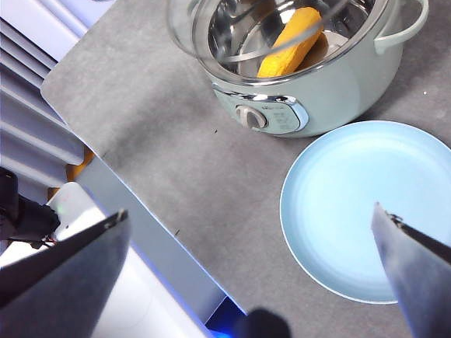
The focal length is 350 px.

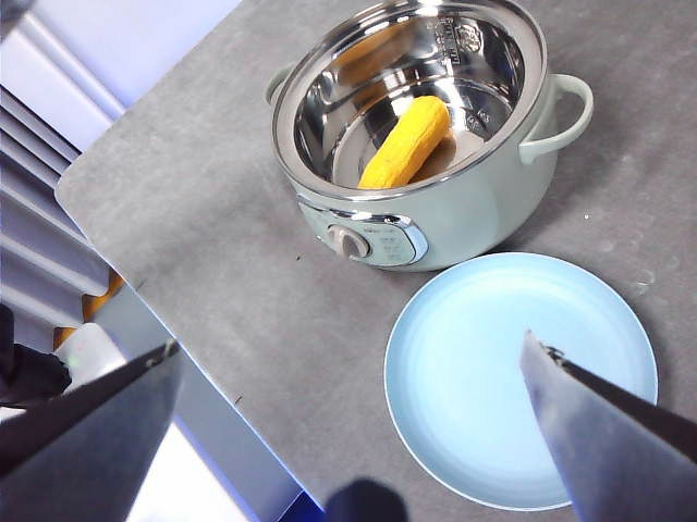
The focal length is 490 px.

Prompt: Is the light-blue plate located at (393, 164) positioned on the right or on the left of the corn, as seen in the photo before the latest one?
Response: right

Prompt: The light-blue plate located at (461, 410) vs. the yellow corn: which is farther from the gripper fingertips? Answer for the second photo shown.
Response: the yellow corn

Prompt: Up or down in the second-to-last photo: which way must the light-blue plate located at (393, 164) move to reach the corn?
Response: up

